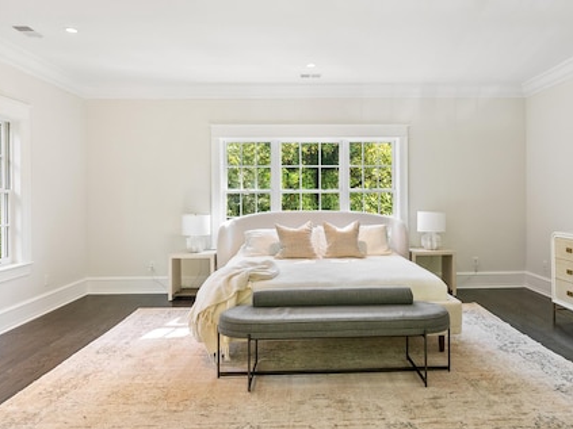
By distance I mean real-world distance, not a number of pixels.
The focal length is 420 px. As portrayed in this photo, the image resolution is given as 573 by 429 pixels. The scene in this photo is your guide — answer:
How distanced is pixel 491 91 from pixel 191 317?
476cm

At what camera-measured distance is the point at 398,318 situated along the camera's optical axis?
2.78 meters

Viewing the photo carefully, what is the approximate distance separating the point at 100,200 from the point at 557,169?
580cm

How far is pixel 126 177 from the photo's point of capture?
18.8ft

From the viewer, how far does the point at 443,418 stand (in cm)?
232

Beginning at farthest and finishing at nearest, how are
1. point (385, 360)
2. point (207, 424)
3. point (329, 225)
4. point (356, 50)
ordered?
point (329, 225) > point (356, 50) > point (385, 360) > point (207, 424)

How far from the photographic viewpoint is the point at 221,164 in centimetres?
571

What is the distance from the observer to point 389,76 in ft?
16.5

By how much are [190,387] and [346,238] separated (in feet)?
7.99

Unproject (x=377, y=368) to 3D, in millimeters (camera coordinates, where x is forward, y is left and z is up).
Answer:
(2952, -647, -1087)

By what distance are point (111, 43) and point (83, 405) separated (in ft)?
10.4

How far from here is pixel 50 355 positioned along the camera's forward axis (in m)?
3.59

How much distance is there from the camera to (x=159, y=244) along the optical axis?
18.8ft

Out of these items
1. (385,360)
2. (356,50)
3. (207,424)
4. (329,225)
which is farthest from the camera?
(329,225)

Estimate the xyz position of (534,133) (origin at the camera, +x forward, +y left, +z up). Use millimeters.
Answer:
(5295, -3285, 1076)

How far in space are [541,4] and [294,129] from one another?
3.17 metres

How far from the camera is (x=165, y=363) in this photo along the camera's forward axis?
333 cm

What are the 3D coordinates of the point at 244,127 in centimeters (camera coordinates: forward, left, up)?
(559, 54, 116)

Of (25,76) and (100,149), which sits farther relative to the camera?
(100,149)

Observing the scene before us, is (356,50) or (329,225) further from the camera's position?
(329,225)

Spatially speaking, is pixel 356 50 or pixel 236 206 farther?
pixel 236 206

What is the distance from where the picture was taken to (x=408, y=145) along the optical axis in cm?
554

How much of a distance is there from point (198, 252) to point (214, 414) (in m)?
3.04
